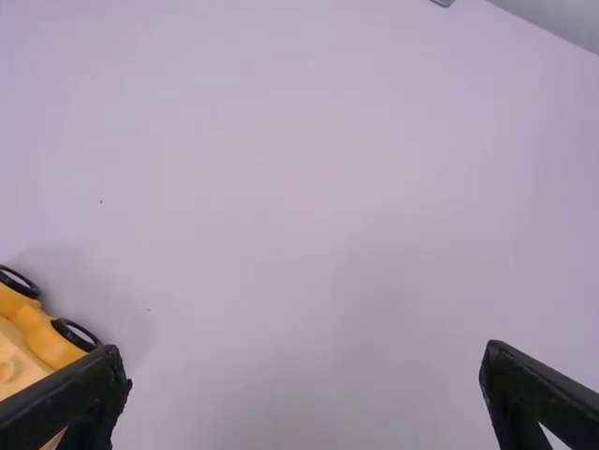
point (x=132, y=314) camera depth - 20 centimeters
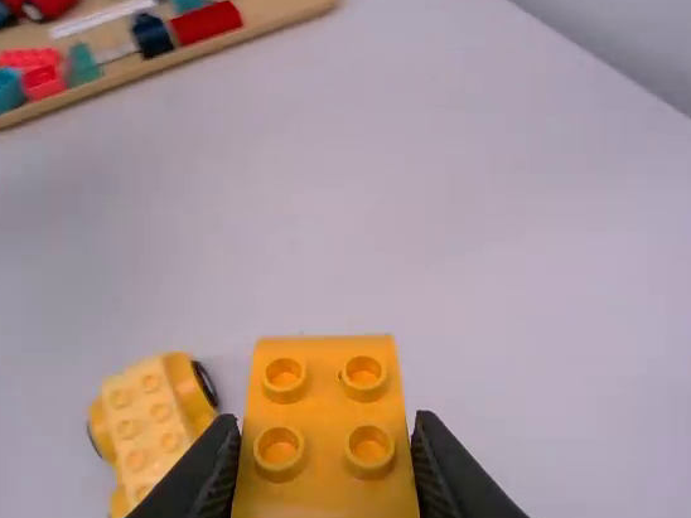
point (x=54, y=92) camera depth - 42 centimeters
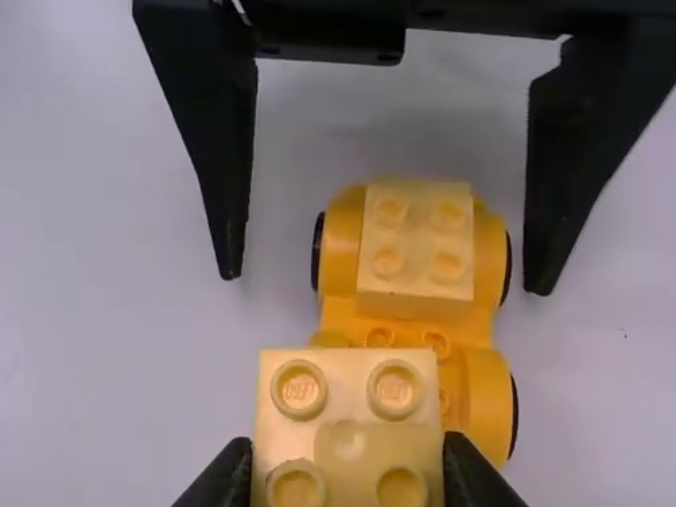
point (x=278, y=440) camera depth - 9 centimeters
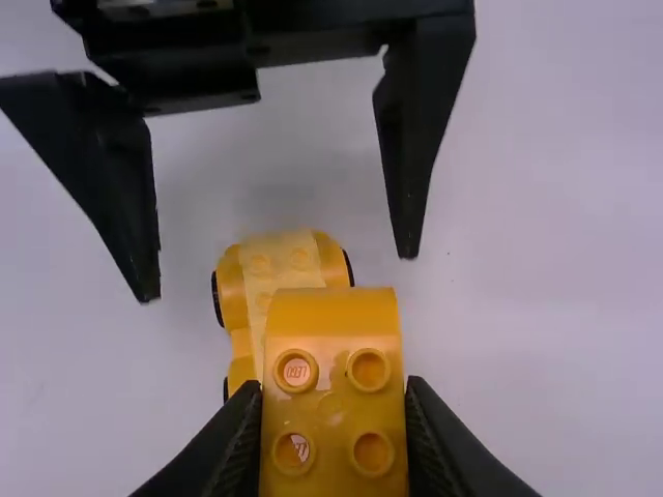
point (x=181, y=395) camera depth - 18 centimeters
